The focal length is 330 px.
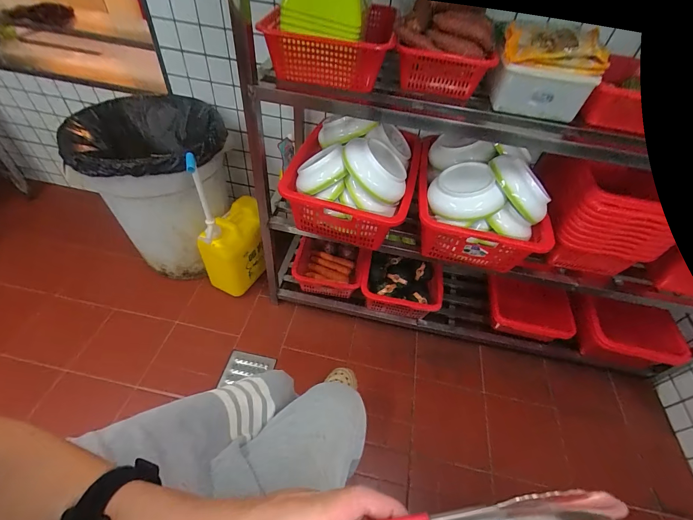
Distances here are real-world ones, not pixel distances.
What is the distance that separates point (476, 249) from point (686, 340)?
39.71 inches

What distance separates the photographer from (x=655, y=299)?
1.13 meters

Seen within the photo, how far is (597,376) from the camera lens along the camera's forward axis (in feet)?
4.71

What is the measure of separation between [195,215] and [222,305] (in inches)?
21.99

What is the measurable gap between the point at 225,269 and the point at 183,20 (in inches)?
51.10

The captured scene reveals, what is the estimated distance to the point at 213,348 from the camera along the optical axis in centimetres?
147.1

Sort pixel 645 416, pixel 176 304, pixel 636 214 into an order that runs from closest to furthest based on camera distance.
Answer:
pixel 636 214
pixel 645 416
pixel 176 304

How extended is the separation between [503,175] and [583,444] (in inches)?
44.06

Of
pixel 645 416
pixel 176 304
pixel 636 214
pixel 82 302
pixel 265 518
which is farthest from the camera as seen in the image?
pixel 176 304

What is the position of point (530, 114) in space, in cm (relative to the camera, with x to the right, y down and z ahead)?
(47.3, -37.4, 83.4)

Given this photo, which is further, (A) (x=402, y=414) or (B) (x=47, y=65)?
(B) (x=47, y=65)

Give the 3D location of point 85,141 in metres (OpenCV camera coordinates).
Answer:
(-0.990, -0.452, 1.235)

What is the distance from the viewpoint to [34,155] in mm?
2018

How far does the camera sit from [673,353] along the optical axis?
129.0 cm

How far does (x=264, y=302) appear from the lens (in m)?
1.61

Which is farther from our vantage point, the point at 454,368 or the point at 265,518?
the point at 454,368

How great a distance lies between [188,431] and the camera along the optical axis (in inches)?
17.64

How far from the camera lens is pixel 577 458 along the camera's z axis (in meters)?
1.24

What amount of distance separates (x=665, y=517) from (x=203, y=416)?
163.4 cm

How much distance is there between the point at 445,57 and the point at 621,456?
1569 mm

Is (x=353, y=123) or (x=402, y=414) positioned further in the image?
(x=402, y=414)

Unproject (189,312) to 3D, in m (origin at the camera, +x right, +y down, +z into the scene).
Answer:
(-0.850, 0.287, 1.766)

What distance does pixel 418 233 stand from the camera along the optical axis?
124.7 centimetres
